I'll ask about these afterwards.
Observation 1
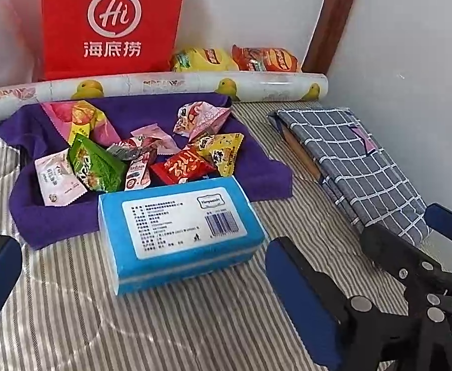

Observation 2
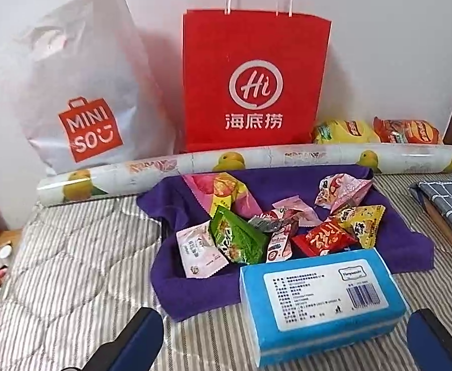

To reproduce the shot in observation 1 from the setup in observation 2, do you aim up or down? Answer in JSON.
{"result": "down"}
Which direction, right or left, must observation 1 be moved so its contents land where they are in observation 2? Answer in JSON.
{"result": "right"}
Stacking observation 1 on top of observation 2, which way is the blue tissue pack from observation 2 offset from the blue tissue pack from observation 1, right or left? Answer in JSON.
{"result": "right"}
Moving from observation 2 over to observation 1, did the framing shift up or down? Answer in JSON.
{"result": "down"}
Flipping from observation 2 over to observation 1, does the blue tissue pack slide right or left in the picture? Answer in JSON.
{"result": "left"}
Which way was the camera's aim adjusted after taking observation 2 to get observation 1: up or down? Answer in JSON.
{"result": "down"}
